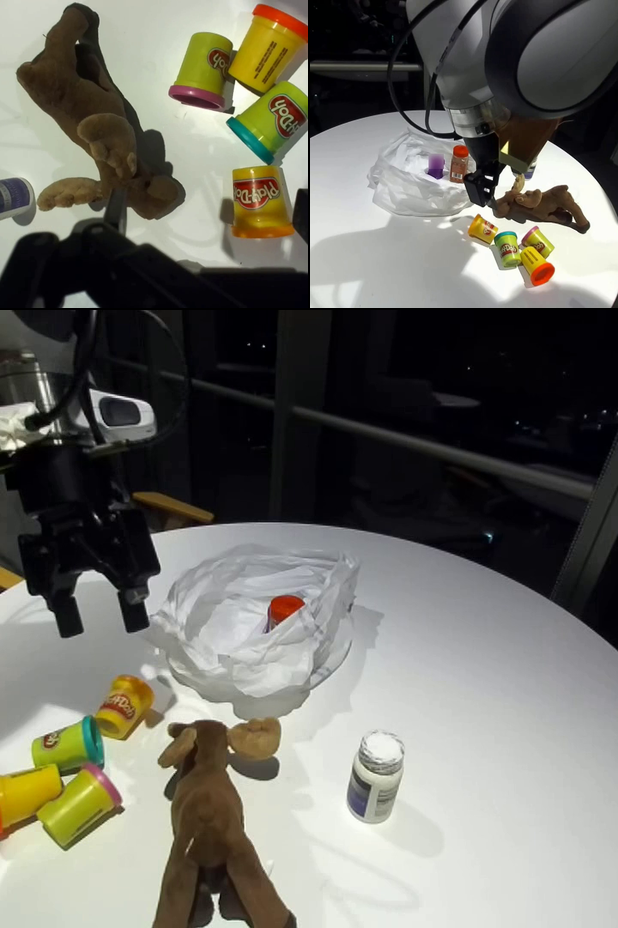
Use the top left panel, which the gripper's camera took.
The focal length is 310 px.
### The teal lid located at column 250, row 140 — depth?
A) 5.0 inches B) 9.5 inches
B

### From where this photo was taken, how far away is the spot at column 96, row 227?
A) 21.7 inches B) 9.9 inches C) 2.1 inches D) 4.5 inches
D

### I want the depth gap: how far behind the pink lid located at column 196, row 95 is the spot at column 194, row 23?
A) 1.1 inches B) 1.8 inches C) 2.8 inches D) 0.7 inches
B

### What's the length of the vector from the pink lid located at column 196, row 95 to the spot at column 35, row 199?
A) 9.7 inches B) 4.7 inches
A

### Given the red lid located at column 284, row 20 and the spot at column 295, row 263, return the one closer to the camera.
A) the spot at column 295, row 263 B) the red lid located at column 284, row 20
B

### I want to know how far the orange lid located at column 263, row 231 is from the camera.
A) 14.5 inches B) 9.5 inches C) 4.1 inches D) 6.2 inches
B

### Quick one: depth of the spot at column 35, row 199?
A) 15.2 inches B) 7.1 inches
A

